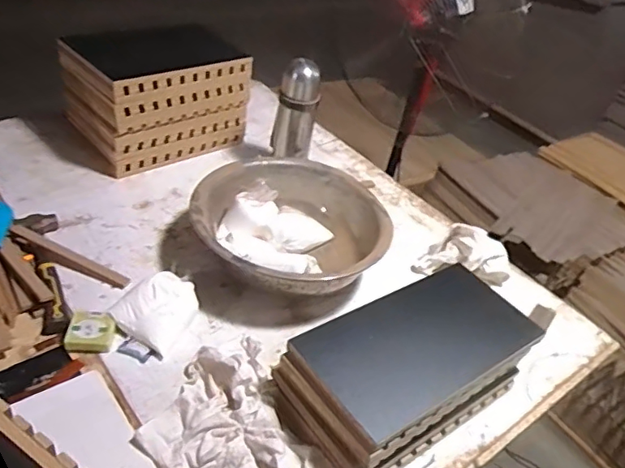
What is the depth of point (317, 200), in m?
0.97
